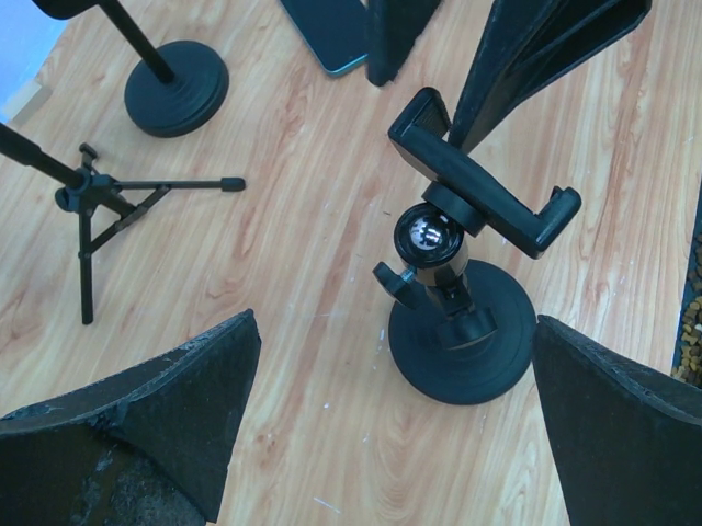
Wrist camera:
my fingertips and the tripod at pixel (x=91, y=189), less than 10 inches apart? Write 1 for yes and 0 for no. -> 0
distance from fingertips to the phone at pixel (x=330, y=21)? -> 17.1 inches.
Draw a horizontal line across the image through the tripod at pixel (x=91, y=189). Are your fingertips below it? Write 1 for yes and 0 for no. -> 1.
